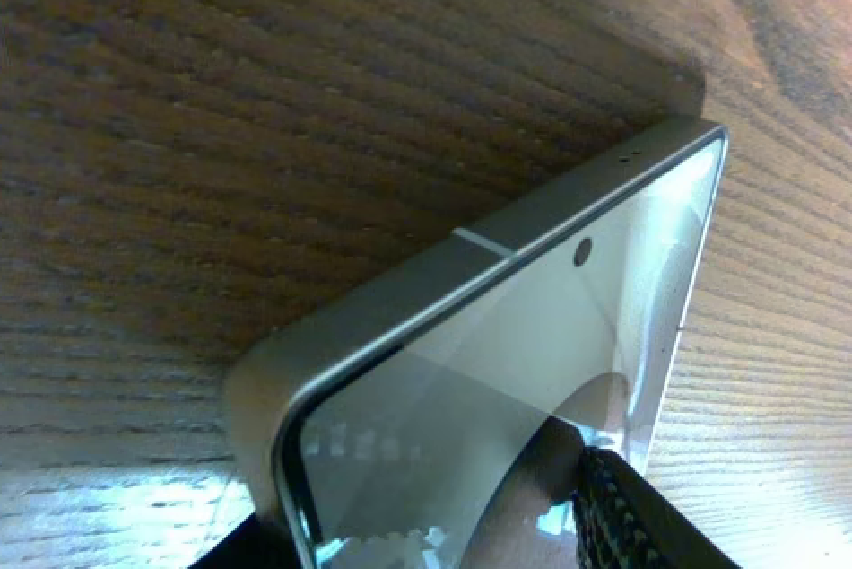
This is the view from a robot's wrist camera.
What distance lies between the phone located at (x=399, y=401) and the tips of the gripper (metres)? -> about 0.033 metres
